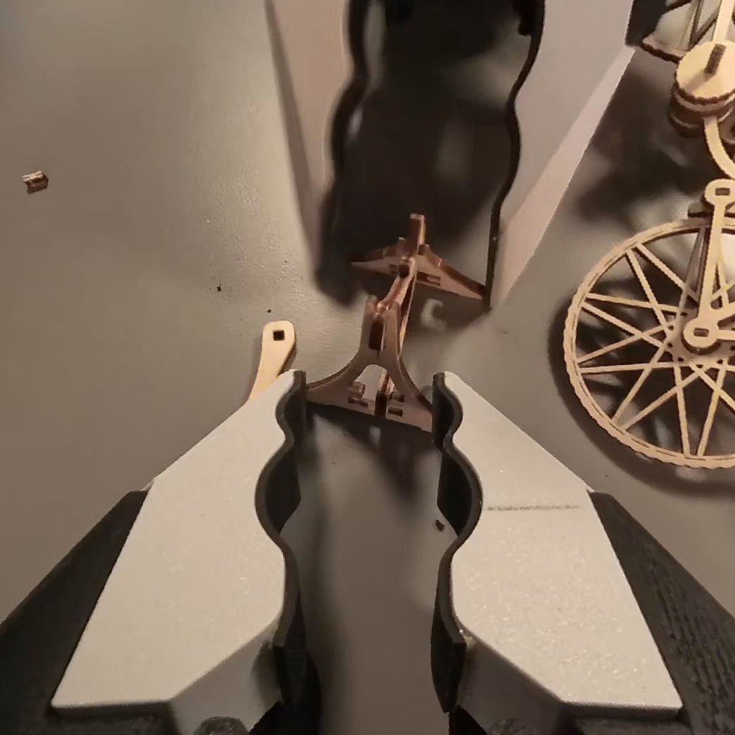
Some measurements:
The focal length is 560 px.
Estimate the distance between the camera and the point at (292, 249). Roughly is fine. Around 18 cm.
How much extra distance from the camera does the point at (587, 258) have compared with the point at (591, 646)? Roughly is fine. About 10 cm further away.
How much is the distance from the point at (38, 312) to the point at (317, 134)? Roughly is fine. It comes to 10 cm.
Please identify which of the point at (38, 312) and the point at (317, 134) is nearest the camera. The point at (317, 134) is the nearer one.
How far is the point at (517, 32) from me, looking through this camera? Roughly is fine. Around 21 cm.
